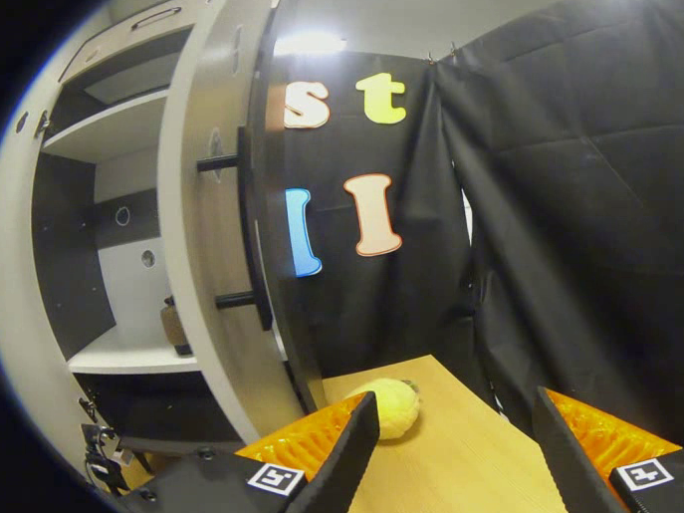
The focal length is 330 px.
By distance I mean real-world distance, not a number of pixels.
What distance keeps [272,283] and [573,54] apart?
0.90m

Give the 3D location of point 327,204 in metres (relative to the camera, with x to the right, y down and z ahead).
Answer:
(-0.054, -0.187, 1.025)

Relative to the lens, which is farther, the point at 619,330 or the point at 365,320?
the point at 365,320

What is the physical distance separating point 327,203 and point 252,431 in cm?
90.9

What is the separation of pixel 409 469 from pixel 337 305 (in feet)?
2.07

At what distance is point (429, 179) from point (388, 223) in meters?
0.24

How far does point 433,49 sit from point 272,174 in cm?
129.5

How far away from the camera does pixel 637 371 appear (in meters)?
0.44

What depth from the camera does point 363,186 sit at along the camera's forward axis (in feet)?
3.51

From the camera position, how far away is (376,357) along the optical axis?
1067 millimetres

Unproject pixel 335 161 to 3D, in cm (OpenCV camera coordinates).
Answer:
(-3.9, -35.7, 103.8)

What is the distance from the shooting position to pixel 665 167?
34.7 cm

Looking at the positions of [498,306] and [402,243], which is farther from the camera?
[402,243]

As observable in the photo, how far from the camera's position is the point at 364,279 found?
1.06 metres

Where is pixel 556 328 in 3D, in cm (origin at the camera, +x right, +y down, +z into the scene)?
(55.2, 22.3, 67.8)

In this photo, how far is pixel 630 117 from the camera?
0.40 meters

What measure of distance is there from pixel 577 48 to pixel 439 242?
2.805ft

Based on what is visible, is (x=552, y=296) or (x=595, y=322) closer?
(x=595, y=322)

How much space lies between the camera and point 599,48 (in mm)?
411

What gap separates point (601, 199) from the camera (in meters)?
0.51

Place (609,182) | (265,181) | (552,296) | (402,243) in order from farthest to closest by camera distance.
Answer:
(402,243)
(552,296)
(609,182)
(265,181)

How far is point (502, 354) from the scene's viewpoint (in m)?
0.90

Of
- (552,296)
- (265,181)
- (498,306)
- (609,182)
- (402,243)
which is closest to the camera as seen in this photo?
(265,181)
